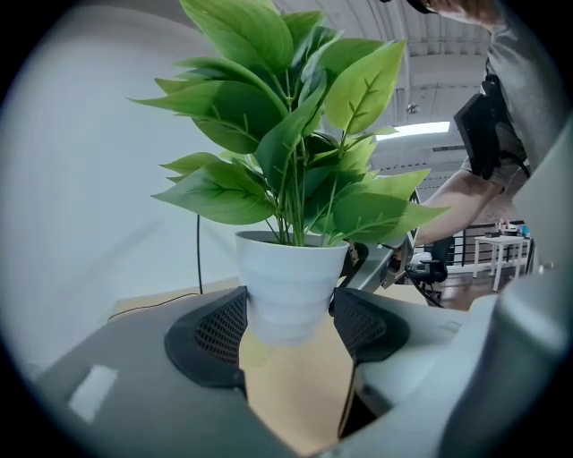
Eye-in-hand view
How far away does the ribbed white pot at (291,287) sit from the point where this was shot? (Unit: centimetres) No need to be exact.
The ribbed white pot at (291,287) sits about 7 centimetres away.

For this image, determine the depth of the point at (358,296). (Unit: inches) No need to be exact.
Estimated at 3 inches.

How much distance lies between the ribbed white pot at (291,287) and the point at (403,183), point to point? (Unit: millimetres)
They're about 93 millimetres apart.

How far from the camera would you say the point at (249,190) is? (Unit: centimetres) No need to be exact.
I'd estimate 9 centimetres.

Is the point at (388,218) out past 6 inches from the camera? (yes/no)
no

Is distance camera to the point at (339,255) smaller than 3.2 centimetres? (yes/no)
no

